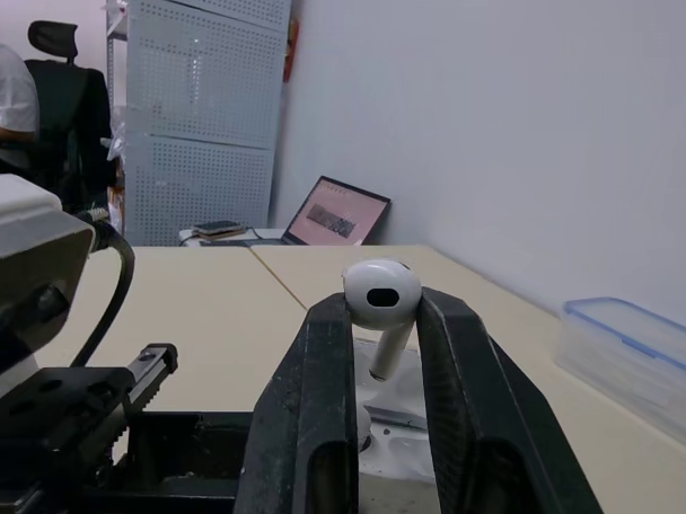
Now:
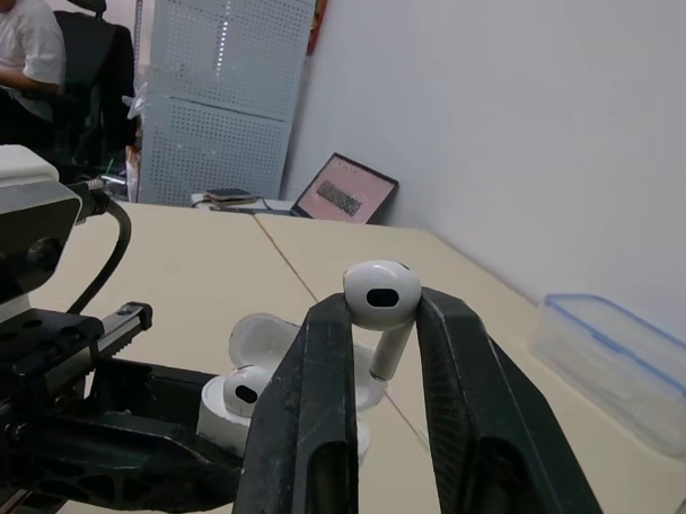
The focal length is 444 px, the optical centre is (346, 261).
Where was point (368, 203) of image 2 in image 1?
[361, 223]
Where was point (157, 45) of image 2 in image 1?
[132, 84]
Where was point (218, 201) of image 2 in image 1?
[207, 235]
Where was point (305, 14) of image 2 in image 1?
[278, 41]
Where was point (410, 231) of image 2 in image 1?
[409, 248]
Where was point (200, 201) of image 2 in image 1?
[189, 237]
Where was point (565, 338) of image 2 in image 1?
[592, 346]
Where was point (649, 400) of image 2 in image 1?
out of view
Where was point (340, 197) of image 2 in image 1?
[332, 220]
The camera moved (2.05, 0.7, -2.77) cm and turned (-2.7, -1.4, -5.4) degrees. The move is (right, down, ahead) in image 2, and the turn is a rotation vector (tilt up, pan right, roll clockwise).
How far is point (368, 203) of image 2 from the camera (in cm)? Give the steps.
Same point in image 1: (361, 223)
Lens distortion: small
Without the rotation = (361, 223) rotated by (2.7, 1.4, 5.4) degrees = (376, 204)
Shift in x = 376 - 368 = 8 px, too small to triangulate
Depth by eye ≈ 105.9 cm
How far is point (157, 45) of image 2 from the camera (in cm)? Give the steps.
Same point in image 1: (132, 84)
Lens distortion: small
Without the rotation = (132, 84) rotated by (2.7, 1.4, 5.4) degrees = (160, 42)
Shift in x = 160 - 157 = 3 px, too small to triangulate
Depth by eye ≈ 127.3 cm
